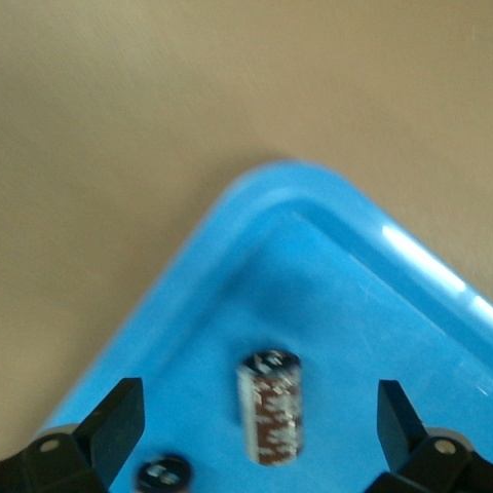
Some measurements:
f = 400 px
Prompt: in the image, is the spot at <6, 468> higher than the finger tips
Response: no

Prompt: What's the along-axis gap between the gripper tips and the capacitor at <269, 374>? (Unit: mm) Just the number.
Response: 19

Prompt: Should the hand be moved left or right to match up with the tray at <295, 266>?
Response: right

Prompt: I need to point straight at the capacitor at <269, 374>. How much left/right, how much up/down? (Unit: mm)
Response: right: 3, up: 4

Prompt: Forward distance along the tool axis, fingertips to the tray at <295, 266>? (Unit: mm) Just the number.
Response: 36

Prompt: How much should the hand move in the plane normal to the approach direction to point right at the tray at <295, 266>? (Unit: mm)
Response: right: 15, up: 52

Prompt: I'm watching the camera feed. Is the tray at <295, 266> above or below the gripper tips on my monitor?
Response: above

